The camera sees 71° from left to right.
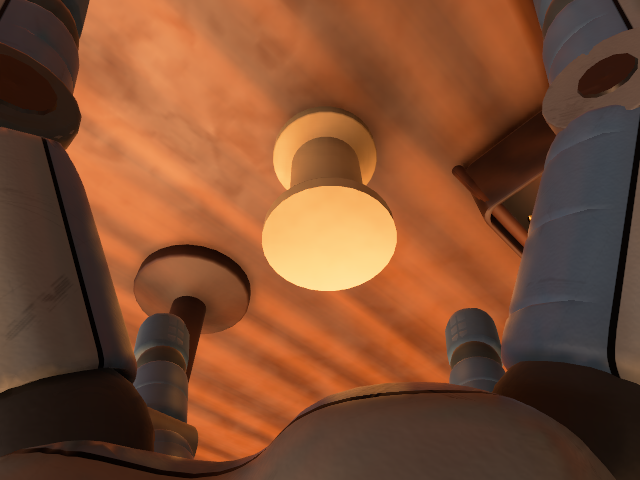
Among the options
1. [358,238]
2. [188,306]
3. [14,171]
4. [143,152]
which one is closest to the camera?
[14,171]

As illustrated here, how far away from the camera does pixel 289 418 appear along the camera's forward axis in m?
0.488

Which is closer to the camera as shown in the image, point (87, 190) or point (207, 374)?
point (87, 190)

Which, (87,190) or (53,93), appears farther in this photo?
(87,190)

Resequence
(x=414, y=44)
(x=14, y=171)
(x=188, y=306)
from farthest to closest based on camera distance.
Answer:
(x=188, y=306) → (x=414, y=44) → (x=14, y=171)

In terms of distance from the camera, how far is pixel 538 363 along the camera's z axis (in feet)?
0.176

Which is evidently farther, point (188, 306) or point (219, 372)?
point (219, 372)

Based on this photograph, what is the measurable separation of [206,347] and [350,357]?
134mm

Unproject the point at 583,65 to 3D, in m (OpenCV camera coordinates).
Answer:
(0.045, -0.030, 0.076)

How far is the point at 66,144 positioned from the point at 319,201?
0.136 meters

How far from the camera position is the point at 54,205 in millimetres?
61

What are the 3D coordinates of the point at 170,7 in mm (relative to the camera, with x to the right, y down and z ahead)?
(-78, -122, 234)

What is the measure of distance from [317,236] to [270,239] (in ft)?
0.075

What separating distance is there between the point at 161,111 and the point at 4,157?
0.225 m

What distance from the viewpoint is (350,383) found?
449mm

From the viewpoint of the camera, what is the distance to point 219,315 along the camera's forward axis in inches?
14.02

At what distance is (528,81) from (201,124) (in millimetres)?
196

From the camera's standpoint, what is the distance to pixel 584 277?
0.054 m

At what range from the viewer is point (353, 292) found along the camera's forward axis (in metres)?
0.368

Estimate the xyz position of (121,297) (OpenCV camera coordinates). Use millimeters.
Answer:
(-163, 47, 367)

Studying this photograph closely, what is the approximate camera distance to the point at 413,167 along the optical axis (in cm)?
29.6

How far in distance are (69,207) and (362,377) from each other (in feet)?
1.354

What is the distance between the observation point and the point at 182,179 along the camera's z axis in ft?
0.980
